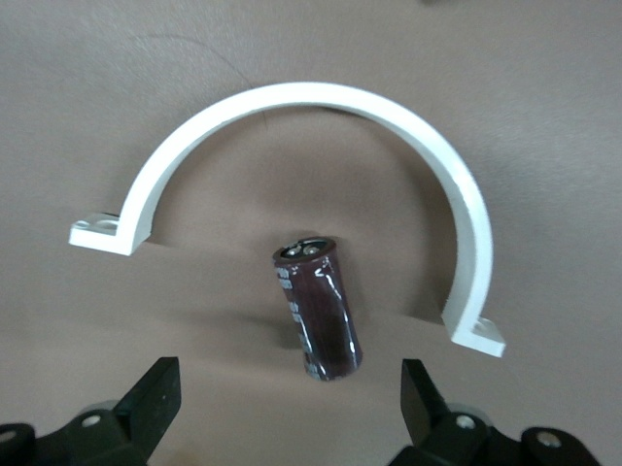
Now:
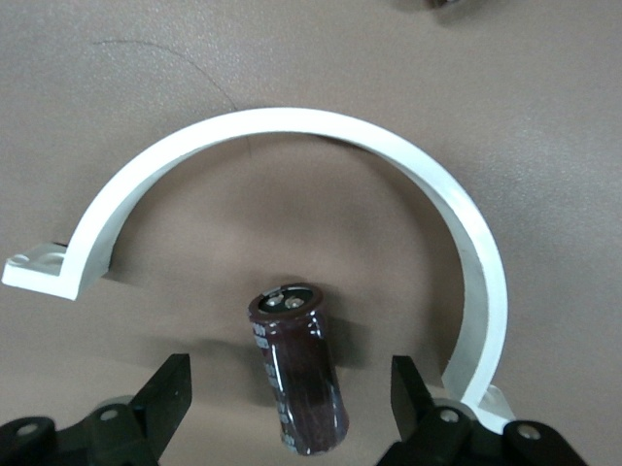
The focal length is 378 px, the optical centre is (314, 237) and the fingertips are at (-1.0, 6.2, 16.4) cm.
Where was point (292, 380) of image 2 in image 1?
[313, 314]
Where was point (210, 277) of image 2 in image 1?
[237, 236]
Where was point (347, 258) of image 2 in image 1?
[354, 213]
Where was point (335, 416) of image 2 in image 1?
[351, 346]
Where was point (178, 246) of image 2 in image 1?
[208, 210]
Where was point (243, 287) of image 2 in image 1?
[266, 244]
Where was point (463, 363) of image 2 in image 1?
[457, 297]
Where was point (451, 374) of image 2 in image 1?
[448, 310]
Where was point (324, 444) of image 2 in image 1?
[342, 370]
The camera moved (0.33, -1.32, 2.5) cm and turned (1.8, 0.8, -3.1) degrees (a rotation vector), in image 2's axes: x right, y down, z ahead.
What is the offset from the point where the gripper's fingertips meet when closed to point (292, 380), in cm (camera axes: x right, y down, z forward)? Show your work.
Match in image 1: (313, 314)
Lens distortion: small
Without the rotation = (313, 314) rotated by (-1.8, -0.8, 3.1) degrees = (303, 326)
Shift in y = 326 - 380 = -54 px
Pixels from centre = 326 - 237 = 89 px
Depth = (focal length · move down - pixels from centre · move ahead) / shift = (378 · (-1.32) - 89 · 2.5) / (-54) = (-498.96 - 222.5) / (-54) = -721.46 / (-54) = 13.4 cm
Right of the camera = (x - centre x) · depth / focal length = (292 - 314) · 13.4 / 378 = -0.8 cm
Down from the camera = (y - centre y) · depth / focal length = (380 - 237) · 13.4 / 378 = 5.1 cm
Offset = (right, down, depth) - fingertips = (-0.8, 5.1, 13.4) - (-1.0, 6.2, 16.4) = (0.2, -1.1, -3.0) cm
Is that point where the fingertips would close? maybe
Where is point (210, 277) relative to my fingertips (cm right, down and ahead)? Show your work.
Match in image 1: (237, 236)
Lens distortion: small
Without the rotation = (237, 236) rotated by (-1.8, -0.8, 3.1) degrees = (231, 244)
Shift in y = 244 - 277 = -33 px
Pixels from centre = 244 - 237 = 7 px
Depth = (focal length · move down - pixels from centre · move ahead) / shift = (378 · (-1.32) - 7 · 2.5) / (-33) = (-498.96 - 17.5) / (-33) = -516.46 / (-33) = 15.7 cm
Right of the camera = (x - centre x) · depth / focal length = (210 - 314) · 15.7 / 378 = -4.3 cm
Down from the camera = (y - centre y) · depth / focal length = (277 - 237) · 15.7 / 378 = 1.7 cm
Offset = (right, down, depth) - fingertips = (-4.3, 1.7, 15.7) - (-1.0, 6.2, 16.4) = (-3.3, -4.5, -0.7) cm
Is that point where the fingertips would close? no
